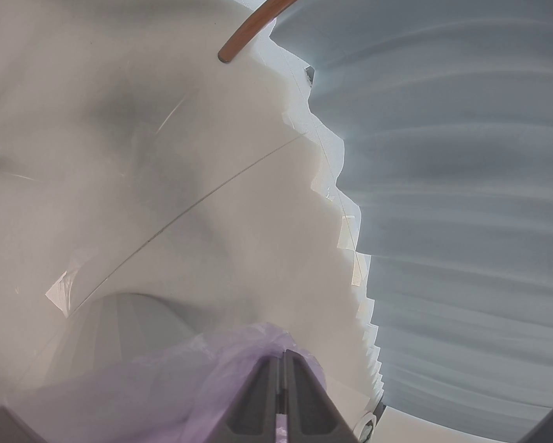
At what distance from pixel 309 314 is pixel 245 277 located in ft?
0.817

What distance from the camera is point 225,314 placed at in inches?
12.89

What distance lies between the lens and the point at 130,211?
22.7 centimetres

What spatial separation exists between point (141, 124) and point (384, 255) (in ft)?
1.974

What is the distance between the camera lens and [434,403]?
0.719 meters

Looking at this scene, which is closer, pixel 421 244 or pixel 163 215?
pixel 163 215

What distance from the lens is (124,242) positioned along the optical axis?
0.221 meters

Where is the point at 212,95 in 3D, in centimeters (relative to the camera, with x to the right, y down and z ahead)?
(-10.5, -21.0, 30.4)

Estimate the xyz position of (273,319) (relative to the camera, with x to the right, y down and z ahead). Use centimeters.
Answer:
(-0.6, 21.2, 40.7)

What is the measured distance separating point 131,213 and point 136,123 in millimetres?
121

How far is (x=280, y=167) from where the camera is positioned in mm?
414

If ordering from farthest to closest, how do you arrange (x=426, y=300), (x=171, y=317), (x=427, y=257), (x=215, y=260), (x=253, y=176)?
(x=426, y=300) → (x=427, y=257) → (x=253, y=176) → (x=215, y=260) → (x=171, y=317)

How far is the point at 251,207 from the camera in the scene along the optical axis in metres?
0.367

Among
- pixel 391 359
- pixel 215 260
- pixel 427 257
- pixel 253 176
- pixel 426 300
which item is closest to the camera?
pixel 215 260

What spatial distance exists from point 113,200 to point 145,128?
4.15 inches

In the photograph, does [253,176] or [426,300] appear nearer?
[253,176]

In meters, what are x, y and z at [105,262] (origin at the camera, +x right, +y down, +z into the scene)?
(-0.215, 0.044, 0.202)

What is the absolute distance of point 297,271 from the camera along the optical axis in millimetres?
460

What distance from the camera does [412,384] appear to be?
778 mm

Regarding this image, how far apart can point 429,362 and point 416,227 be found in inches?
27.15

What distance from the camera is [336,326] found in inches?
23.67

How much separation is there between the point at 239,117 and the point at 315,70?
0.657 ft

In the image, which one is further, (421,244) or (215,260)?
(421,244)
